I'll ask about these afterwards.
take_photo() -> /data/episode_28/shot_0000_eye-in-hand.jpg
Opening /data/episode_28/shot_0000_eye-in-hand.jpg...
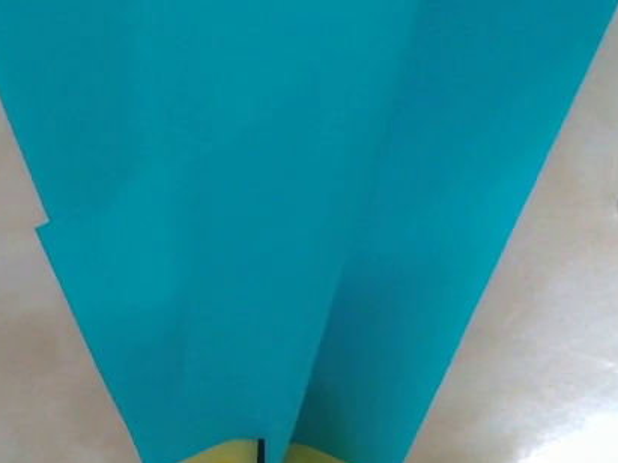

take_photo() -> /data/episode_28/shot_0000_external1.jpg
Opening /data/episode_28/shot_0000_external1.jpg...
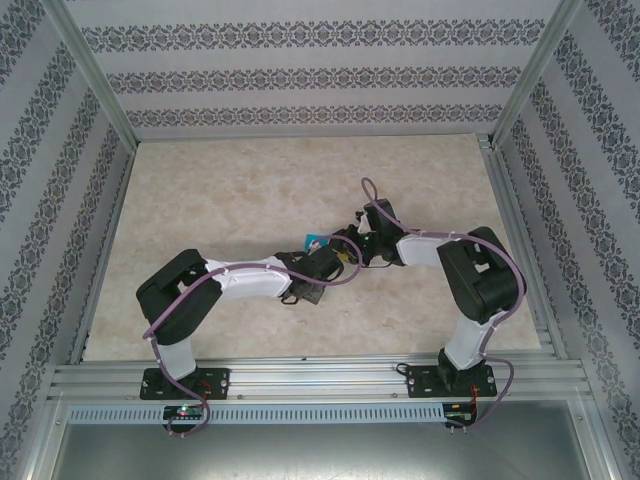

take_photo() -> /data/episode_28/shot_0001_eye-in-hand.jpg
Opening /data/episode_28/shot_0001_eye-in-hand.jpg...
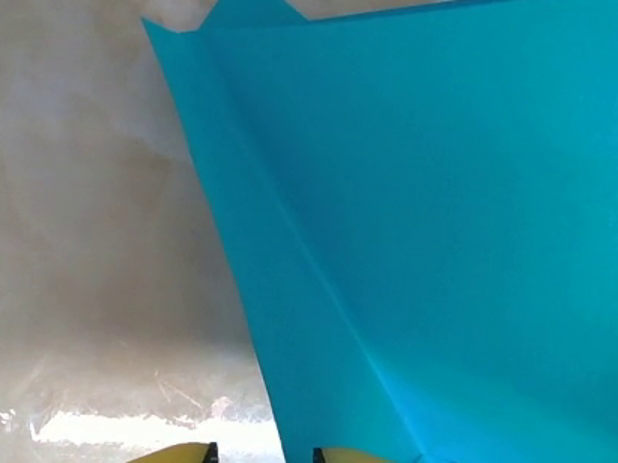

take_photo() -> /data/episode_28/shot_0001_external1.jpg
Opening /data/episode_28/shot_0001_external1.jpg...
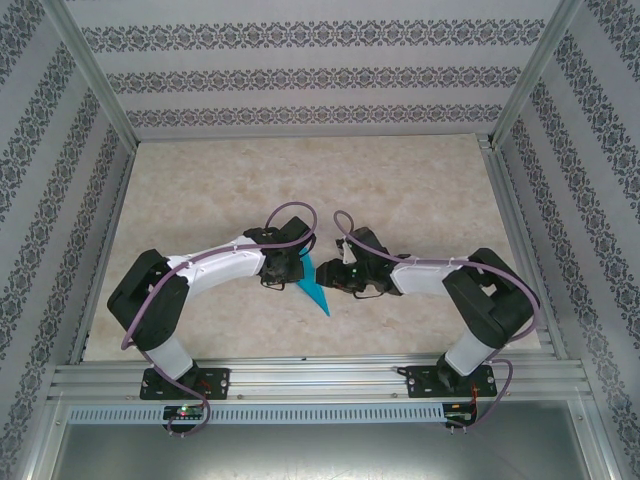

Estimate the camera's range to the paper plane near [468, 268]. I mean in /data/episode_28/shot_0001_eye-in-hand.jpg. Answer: 13.1 centimeters
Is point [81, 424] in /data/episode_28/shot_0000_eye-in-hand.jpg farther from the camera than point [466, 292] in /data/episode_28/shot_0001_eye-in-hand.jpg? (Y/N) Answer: N
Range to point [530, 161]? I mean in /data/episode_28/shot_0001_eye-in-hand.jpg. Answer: 12.9 centimeters
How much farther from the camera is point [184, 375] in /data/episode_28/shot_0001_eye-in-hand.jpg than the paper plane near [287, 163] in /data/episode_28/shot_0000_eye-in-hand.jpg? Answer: 2.9 centimeters
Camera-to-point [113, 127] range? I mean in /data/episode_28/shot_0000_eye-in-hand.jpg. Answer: 9.5 centimeters
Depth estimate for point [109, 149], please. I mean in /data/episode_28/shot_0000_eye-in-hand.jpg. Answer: 9.5 centimeters
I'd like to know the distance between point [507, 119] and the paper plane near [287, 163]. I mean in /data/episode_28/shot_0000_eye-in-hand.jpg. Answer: 3.4 centimeters
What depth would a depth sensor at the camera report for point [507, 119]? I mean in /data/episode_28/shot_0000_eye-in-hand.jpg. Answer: 9.1 centimeters
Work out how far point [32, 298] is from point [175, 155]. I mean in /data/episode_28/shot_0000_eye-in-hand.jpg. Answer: 3.4 centimeters
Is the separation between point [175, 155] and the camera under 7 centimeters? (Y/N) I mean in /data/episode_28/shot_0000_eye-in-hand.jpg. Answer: N
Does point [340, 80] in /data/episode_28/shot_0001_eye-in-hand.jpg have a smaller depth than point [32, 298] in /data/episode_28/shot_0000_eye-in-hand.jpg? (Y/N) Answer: N
